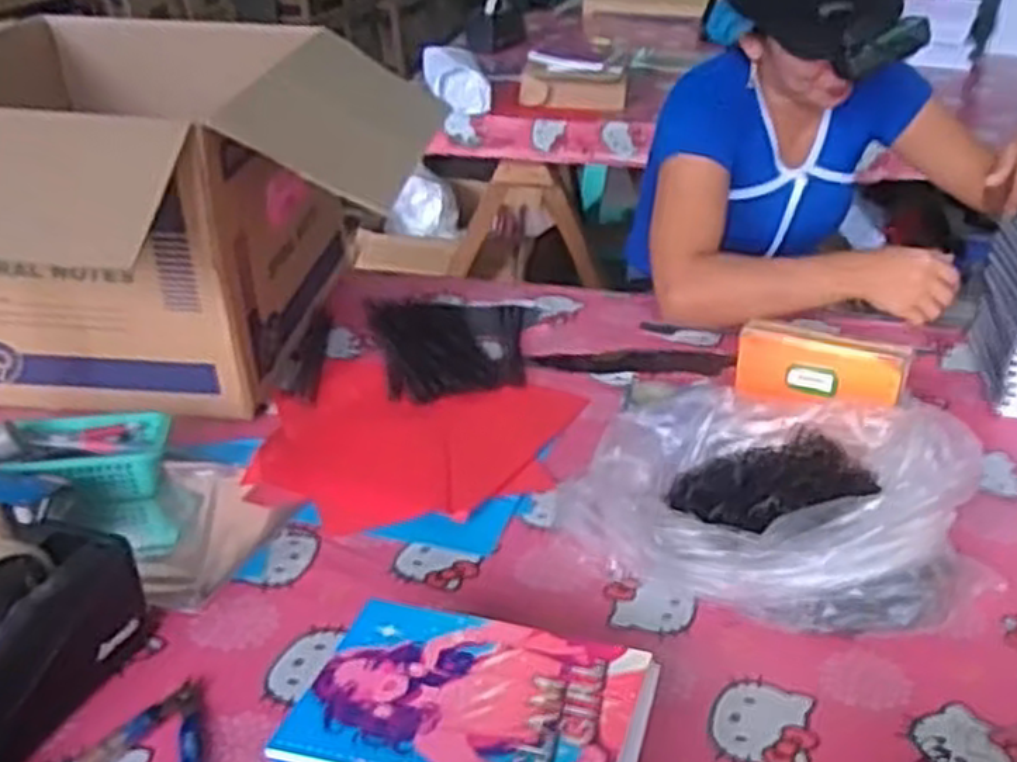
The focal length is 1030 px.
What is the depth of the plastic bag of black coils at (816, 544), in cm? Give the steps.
Edges: (558, 492), (956, 521)
Physical size ≈ 32.7 cm
Size in pixels = sqrt((956 - 558)^2 + (521 - 492)^2) = 399 px
Distance = focal length * physical size / size in pixels = 1030 * 32.7 / 399 = 84.4 cm
